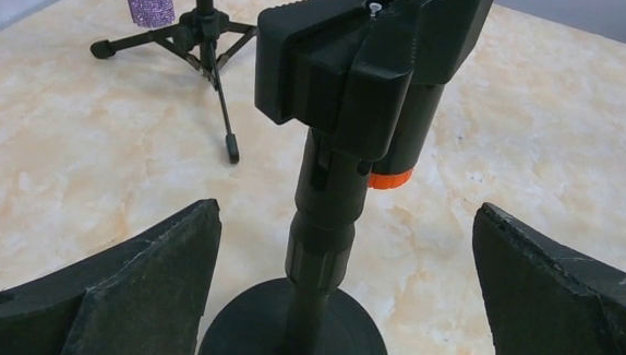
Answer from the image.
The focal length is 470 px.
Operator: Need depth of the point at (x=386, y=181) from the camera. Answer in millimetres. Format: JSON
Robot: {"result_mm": 191}
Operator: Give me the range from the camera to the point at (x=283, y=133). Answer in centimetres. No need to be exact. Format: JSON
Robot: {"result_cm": 41}
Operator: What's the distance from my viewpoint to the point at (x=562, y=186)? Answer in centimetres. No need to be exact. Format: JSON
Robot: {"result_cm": 40}
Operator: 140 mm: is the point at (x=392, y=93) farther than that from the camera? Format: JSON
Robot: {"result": false}
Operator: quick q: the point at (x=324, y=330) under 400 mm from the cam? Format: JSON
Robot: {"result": true}
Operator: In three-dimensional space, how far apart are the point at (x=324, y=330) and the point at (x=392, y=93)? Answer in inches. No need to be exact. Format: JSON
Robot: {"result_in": 8}
